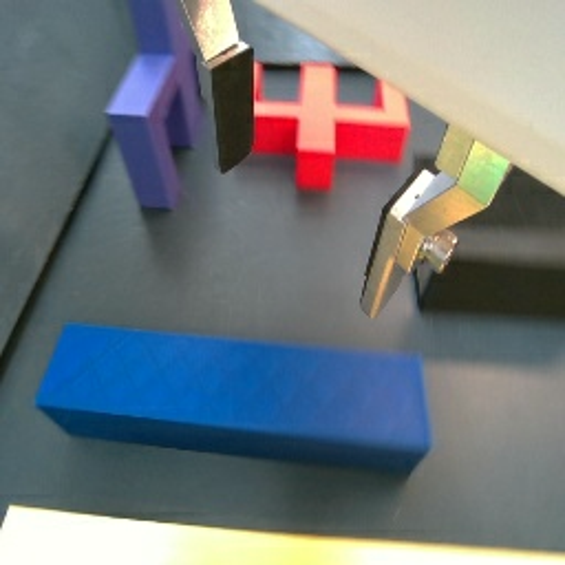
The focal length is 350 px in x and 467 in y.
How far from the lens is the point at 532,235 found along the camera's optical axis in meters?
0.263

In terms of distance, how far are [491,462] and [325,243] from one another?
150mm

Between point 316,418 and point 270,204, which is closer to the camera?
point 316,418

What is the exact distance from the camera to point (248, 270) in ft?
0.848

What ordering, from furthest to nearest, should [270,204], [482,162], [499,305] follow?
[270,204] > [499,305] > [482,162]

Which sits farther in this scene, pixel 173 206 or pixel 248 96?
pixel 173 206

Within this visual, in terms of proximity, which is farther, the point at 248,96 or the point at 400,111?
the point at 400,111

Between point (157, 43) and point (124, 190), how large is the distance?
9.5 cm

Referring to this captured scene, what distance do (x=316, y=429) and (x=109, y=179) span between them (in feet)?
0.822

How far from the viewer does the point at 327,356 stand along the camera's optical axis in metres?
0.185

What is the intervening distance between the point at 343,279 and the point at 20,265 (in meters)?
0.229

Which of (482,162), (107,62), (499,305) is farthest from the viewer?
(107,62)

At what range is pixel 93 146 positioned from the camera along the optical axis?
1.031 feet

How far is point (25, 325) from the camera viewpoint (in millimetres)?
239

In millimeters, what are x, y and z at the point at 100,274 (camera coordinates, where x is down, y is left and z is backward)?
(-6, 132, -259)

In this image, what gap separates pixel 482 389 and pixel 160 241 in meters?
0.240

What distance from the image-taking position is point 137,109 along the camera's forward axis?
0.238 m

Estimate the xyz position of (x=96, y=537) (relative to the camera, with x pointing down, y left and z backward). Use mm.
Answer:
(74, 70, -133)

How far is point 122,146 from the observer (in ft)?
0.835

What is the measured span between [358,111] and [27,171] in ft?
0.878

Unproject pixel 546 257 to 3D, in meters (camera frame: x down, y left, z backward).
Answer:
(-0.012, -0.158, -0.200)

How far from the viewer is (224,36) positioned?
0.423 feet

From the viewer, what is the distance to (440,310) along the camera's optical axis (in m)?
0.237
